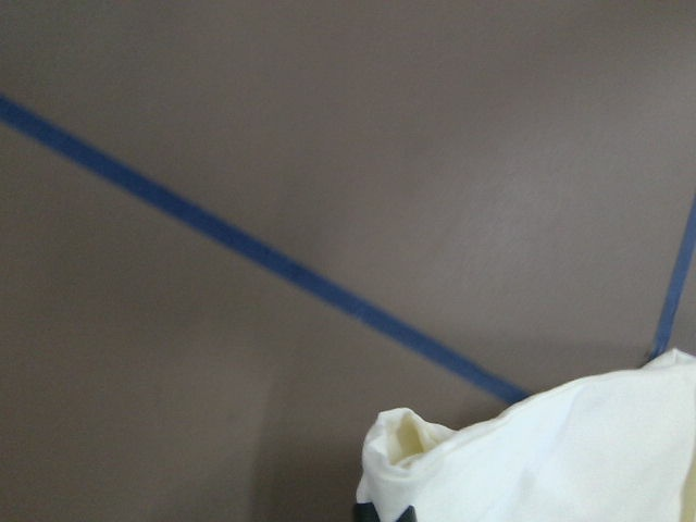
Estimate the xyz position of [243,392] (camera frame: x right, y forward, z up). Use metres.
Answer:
(-0.047, 0.224, -0.057)

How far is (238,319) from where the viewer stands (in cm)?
22.9

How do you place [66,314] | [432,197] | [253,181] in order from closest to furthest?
[66,314]
[253,181]
[432,197]

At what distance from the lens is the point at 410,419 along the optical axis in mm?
186

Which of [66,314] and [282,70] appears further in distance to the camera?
[282,70]

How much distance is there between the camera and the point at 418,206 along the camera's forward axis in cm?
26.3

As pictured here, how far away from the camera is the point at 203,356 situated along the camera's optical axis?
0.223 meters

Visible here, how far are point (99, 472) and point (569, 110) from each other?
0.306 metres

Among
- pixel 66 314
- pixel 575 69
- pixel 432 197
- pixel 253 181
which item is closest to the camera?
pixel 66 314

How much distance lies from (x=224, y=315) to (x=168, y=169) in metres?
0.072

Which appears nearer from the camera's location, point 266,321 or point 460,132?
point 266,321

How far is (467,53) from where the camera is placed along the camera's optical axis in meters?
0.287

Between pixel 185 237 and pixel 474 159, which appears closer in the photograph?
pixel 185 237

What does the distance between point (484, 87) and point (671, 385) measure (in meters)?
0.193

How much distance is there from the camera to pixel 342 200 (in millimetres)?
252

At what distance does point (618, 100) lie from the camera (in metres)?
0.311

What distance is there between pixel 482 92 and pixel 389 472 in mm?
213

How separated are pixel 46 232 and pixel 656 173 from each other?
334mm

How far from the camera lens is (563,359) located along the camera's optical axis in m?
0.271

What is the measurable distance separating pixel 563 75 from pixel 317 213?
0.178 meters

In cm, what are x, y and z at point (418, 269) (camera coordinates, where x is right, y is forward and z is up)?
(3.5, 25.7, -0.3)

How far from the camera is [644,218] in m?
0.302

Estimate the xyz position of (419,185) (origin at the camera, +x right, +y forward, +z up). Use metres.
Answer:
(0.037, 0.266, 0.041)
